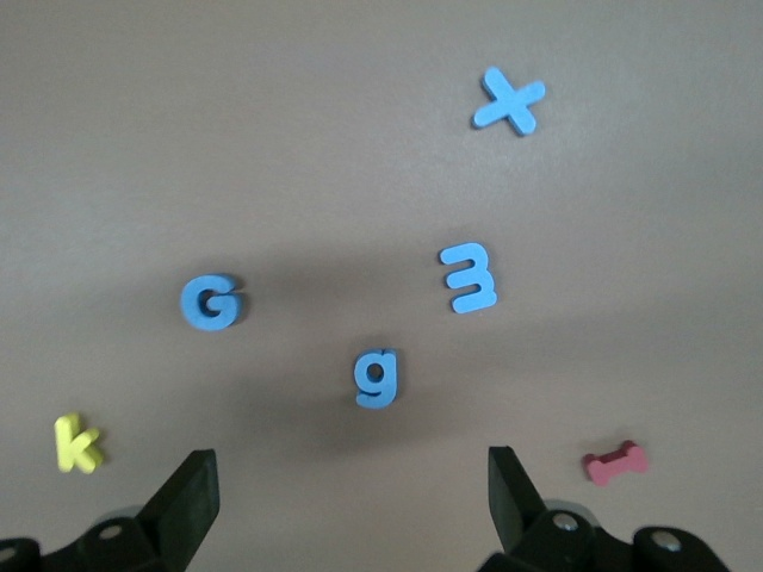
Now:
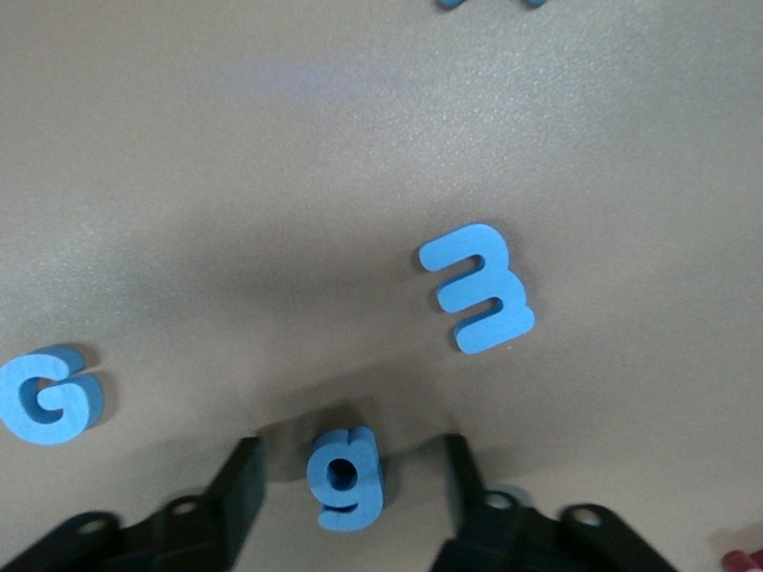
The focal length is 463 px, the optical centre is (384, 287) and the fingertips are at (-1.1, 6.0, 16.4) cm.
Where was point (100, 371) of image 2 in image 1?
[243, 292]
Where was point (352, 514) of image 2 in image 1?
[376, 397]
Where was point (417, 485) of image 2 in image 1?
[416, 387]
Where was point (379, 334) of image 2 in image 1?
[410, 295]
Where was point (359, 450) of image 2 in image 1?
[388, 359]
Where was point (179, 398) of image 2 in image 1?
[286, 316]
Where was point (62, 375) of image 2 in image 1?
[225, 290]
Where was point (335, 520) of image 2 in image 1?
[366, 400]
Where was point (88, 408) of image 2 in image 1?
[236, 312]
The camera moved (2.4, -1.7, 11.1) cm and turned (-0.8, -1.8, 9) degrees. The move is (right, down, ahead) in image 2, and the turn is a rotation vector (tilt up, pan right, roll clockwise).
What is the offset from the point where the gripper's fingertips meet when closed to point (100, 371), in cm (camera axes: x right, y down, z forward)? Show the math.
In image 1: (243, 292)
Lens distortion: small
Corrected for the turn = (243, 292) rotated by (0.8, 1.8, -9) degrees = (261, 306)
Disparity in x = 261 − 100 = 161 px
Pixels from centre = 261 − 384 = -123 px
Depth = (focal length × move right − pixels from centre × move ahead) / disparity = (463 × 2.4 − (-123) × 11.1) / 161 = (1111.2 − (-1365.3)) / 161 = 2476.5 / 161 = 15.4 cm
Right of the camera = (x − centre x) × depth / focal length = (100 − 384) × 15.4 / 463 = -9.4 cm
Down from the camera = (y − centre y) × depth / focal length = (371 − 287) × 15.4 / 463 = 2.8 cm
Offset = (right, down, depth) − fingertips = (-9.4, 2.8, 15.4) − (-1.1, 6.0, 16.4) = (-8.3, -3.2, -1.0) cm
Would closing now pinch that exact spot? no
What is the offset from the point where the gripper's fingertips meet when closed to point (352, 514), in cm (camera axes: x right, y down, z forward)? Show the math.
In image 1: (376, 397)
Lens distortion: small
Corrected for the turn = (376, 397) rotated by (0.8, 1.8, -9) degrees = (407, 389)
Disparity in y = 389 − 514 = -125 px
Pixels from centre = 389 − 287 = 102 px
Depth = (focal length × move down − pixels from centre × move ahead) / disparity = (463 × (-1.7) − 102 × 11.1) / (-125) = (-787.1 − 1132.2) / (-125) = -1919.3 / (-125) = 15.4 cm
Right of the camera = (x − centre x) × depth / focal length = (352 − 384) × 15.4 / 463 = -1.1 cm
Down from the camera = (y − centre y) × depth / focal length = (514 − 287) × 15.4 / 463 = 7.6 cm
Offset = (right, down, depth) − fingertips = (-1.1, 7.6, 15.4) − (-1.1, 6.0, 16.4) = (0.0, 1.6, -1.0) cm
Would closing now pinch that exact spot? maybe
